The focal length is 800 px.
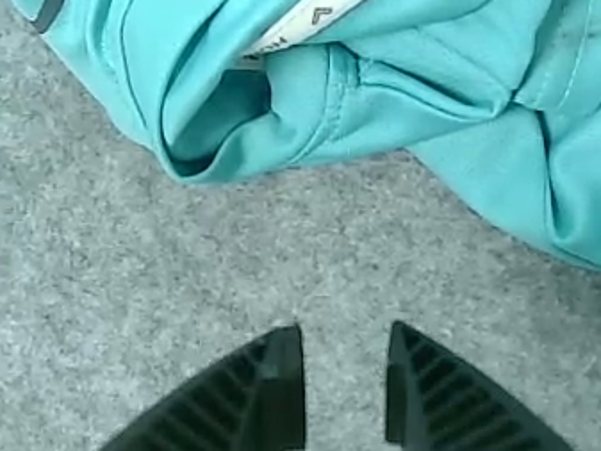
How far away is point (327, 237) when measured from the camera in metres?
0.23

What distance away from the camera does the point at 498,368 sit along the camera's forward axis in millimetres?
213

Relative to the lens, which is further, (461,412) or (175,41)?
(175,41)

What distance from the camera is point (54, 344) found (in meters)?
0.25

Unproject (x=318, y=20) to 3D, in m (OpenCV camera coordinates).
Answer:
(0.004, -0.045, 0.175)

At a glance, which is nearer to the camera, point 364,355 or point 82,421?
point 364,355

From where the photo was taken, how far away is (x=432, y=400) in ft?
0.38

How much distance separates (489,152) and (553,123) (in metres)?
0.02

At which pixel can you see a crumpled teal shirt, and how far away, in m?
(389, 18), 0.180 m

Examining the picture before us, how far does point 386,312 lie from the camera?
0.729 feet

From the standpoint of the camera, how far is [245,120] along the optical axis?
0.703ft

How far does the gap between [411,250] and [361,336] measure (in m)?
0.03

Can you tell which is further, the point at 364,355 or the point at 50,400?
the point at 50,400

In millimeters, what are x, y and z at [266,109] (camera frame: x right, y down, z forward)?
(-9, -31, 216)

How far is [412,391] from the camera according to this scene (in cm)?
12.1

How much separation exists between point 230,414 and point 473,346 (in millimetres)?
118

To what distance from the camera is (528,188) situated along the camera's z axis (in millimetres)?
195

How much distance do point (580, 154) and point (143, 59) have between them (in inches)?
4.22
